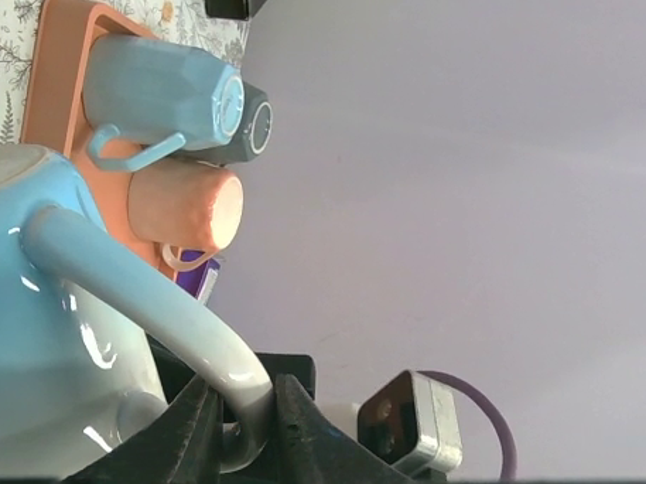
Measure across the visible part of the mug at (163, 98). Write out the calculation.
Physical size ~ 8.8 cm
Edge pixels: (159, 159), (167, 42)
Size in pixels = sqrt((167 - 159)**2 + (159 - 42)**2) = 117 px
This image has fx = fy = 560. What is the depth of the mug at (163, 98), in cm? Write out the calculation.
Depth = focal length * physical size / size in pixels = 560 * 8.8 / 117 = 42.1 cm
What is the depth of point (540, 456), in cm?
71.6
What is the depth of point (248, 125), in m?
0.485
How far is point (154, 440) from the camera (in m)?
0.094
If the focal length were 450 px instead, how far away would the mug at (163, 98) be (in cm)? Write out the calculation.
Depth = focal length * physical size / size in pixels = 450 * 8.8 / 117 = 33.8 cm
